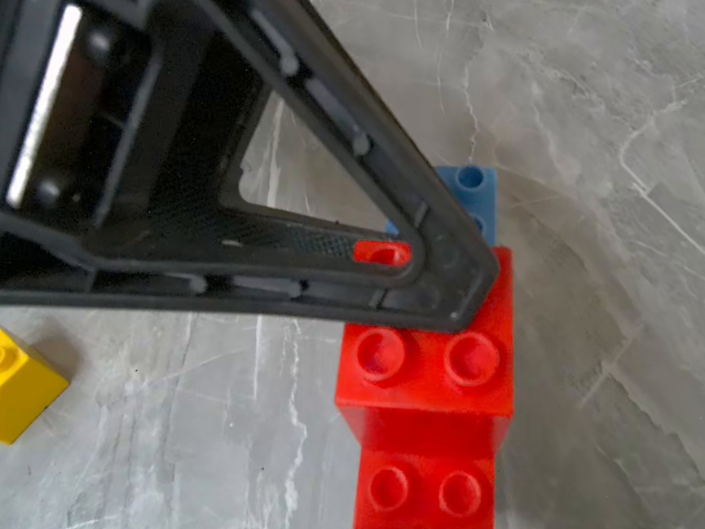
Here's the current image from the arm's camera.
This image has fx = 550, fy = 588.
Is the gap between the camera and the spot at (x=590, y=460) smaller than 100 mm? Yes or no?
no
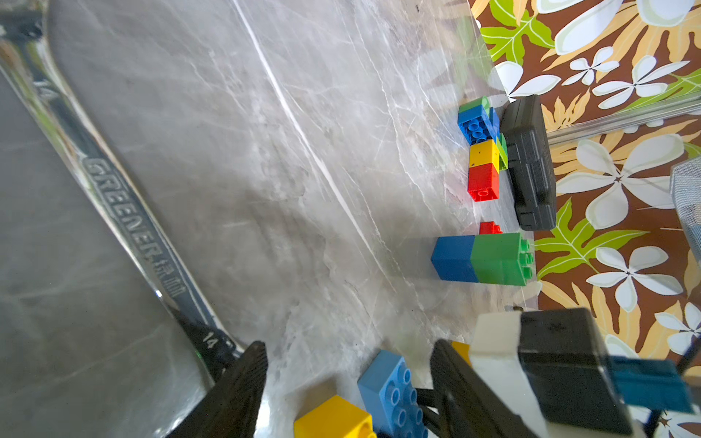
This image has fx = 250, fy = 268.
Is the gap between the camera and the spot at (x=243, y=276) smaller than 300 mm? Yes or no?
yes
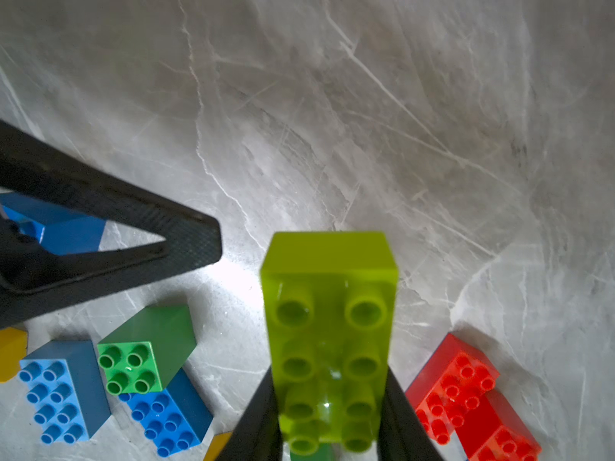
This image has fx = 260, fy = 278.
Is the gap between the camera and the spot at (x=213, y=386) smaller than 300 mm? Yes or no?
yes
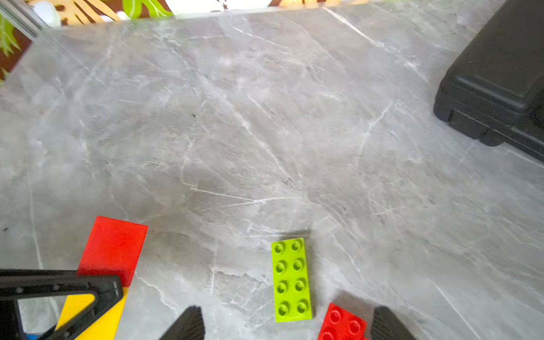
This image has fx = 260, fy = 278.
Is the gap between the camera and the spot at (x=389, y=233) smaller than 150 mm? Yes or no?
no
